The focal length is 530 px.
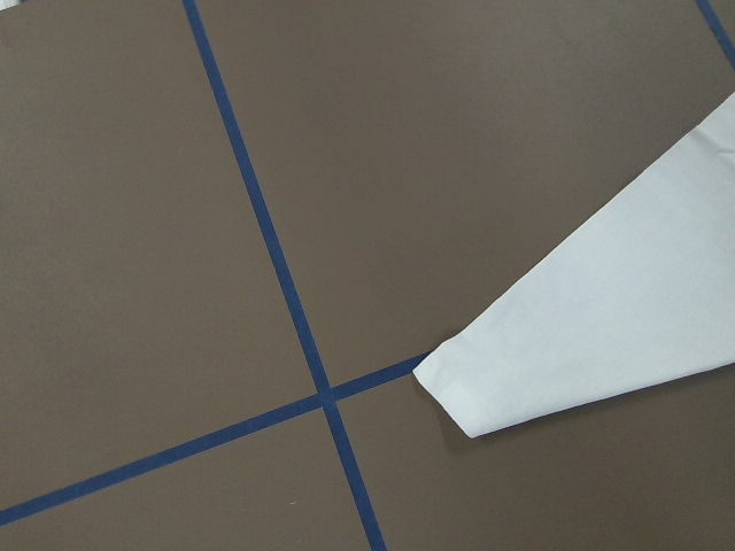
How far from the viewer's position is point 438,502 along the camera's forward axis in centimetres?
37.0

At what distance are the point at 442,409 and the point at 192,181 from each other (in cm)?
25.6

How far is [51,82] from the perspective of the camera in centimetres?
43.5

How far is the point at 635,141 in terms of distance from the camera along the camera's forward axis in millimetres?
418

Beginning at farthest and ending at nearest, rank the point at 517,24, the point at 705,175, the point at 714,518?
the point at 517,24 > the point at 705,175 > the point at 714,518

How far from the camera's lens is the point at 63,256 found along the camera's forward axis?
1.331 feet

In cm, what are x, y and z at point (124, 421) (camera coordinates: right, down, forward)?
(-17.4, 10.2, 38.2)

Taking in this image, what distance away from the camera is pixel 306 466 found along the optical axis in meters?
0.375

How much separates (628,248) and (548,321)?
0.084 meters

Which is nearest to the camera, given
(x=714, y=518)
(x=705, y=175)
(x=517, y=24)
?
(x=714, y=518)

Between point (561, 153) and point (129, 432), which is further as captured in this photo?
point (561, 153)

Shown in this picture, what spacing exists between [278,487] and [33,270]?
0.246 m

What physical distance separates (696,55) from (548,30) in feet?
0.399

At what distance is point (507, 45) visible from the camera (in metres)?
0.435

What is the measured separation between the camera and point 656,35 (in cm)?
43.6

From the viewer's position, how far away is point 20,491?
0.373 meters

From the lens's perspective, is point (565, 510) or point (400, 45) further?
point (400, 45)

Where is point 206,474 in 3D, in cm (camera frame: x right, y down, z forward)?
(-11.3, 13.7, 37.4)

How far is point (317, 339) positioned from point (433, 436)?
10.8cm

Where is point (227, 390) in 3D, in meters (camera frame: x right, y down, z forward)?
(-0.101, 0.081, 0.385)

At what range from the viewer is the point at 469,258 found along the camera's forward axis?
40.2cm

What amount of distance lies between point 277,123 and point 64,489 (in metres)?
0.310

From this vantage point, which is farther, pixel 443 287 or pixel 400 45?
pixel 400 45
